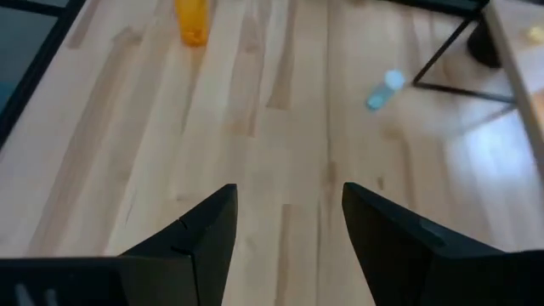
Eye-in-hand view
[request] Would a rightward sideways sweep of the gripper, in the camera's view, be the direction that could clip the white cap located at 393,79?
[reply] yes
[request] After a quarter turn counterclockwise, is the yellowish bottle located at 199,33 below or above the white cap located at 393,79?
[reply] below
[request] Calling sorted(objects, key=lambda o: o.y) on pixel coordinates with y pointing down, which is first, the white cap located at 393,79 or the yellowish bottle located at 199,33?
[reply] the yellowish bottle
